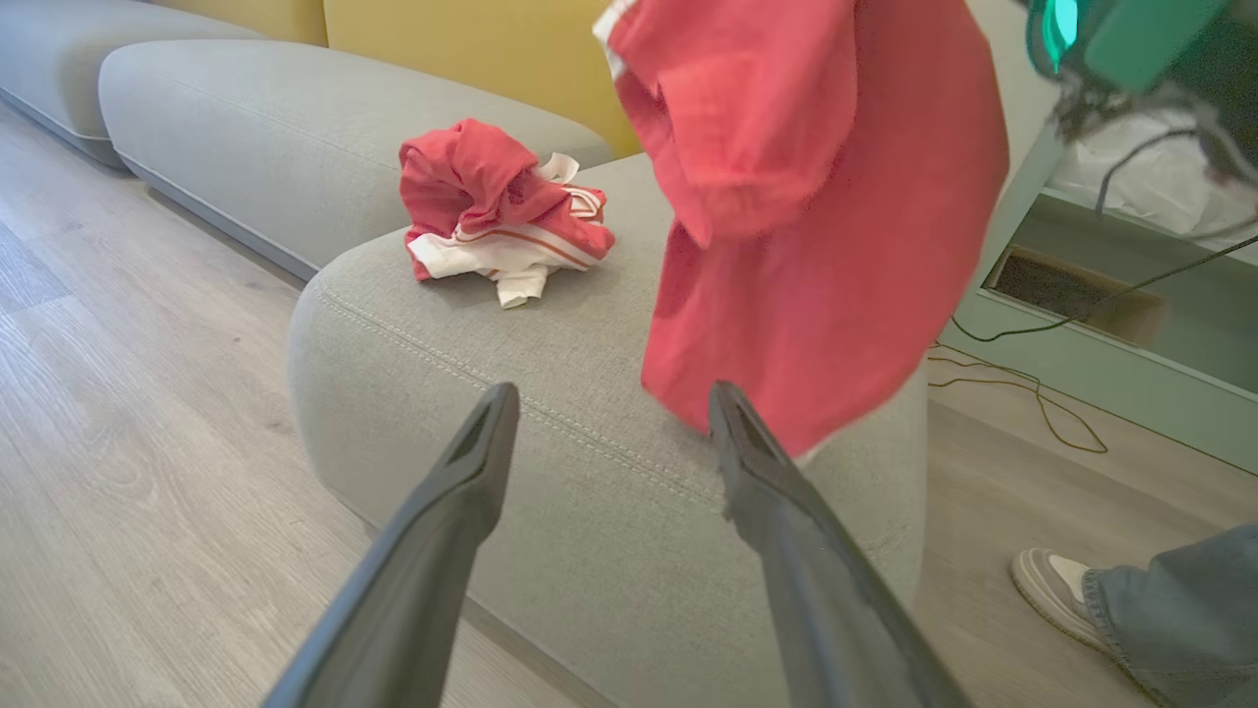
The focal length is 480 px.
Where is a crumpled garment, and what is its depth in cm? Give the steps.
Location: (496, 211)
Edges: (400, 184), (607, 251)
Apparent size = sqrt((607 - 400)^2 + (251 - 184)^2) = 218 px
Actual size ≈ 16.7 cm
Depth = focal length * actual size / apparent size = 480 * 16.7 / 218 = 36.8 cm
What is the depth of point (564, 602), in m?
0.352
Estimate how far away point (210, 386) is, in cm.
71.9
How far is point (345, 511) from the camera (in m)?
0.597
